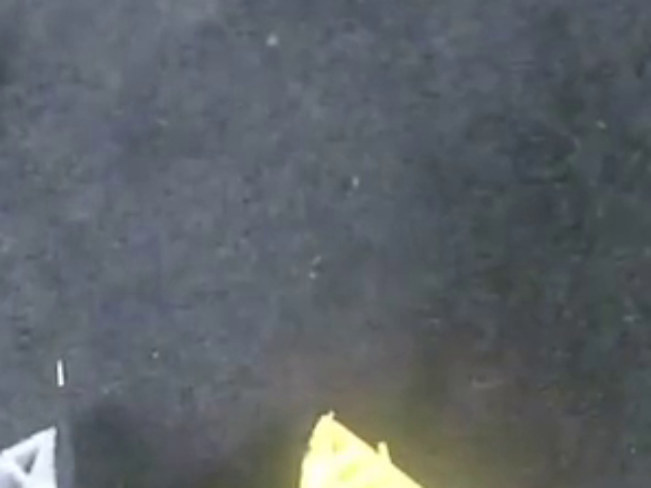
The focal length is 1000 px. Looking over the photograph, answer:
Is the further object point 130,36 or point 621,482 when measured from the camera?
point 621,482

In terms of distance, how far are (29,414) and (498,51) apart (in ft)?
0.237

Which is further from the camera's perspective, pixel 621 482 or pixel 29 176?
pixel 621 482

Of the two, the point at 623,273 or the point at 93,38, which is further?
the point at 623,273

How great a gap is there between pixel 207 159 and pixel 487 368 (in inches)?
1.83

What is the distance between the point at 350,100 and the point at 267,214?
1.7 centimetres

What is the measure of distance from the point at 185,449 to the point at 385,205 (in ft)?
0.132

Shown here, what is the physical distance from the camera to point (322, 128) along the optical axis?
122 mm

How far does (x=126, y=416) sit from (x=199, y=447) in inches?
0.42

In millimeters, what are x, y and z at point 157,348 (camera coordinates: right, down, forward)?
(-21, 13, 124)

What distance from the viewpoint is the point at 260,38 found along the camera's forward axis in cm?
11.8

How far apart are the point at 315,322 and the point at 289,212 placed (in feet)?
0.048

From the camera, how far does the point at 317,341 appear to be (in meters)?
0.129

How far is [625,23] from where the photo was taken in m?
0.129

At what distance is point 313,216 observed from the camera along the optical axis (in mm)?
125

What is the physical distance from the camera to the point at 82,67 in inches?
4.50

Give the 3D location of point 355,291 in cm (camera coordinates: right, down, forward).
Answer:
(0.4, 0.6, 12.8)

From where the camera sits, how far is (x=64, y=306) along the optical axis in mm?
120

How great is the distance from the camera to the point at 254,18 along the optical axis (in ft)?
0.386

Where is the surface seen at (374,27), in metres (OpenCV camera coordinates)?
(0.005, -0.025, 0.121)

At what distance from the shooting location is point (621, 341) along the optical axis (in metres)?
0.139
